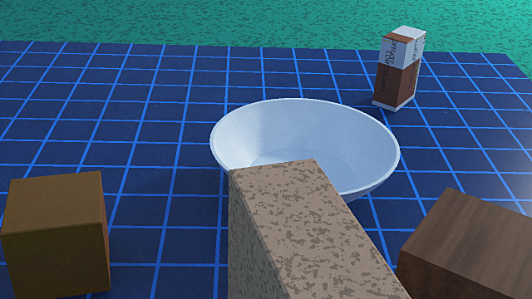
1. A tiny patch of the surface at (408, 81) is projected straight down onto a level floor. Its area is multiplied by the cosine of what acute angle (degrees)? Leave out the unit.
90
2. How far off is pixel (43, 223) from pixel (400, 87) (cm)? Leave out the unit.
25.4
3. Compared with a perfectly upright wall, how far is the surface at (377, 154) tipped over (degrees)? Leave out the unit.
40
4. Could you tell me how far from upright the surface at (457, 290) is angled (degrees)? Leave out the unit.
0
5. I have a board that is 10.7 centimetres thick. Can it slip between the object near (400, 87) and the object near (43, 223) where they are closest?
yep
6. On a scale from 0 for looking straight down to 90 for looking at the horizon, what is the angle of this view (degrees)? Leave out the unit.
58
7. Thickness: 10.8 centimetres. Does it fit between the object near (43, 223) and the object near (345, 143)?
nope
